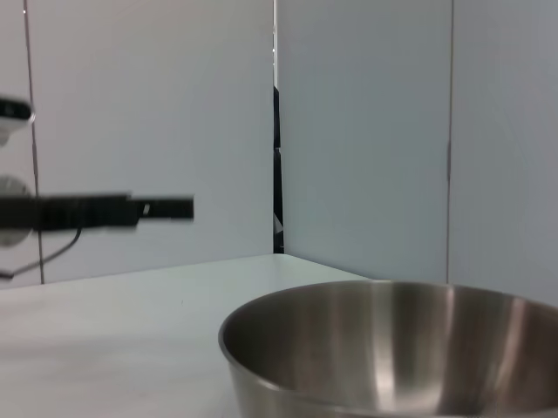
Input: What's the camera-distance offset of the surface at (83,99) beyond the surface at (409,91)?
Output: 10.7 centimeters.
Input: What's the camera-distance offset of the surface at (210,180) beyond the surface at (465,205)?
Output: 28.5 centimeters.
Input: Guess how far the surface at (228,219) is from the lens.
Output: 96.4 centimeters.
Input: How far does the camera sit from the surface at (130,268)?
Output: 88.4 centimeters.
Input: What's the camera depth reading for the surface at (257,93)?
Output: 96.1 centimeters.
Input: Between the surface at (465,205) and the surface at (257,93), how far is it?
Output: 46.1 centimeters.
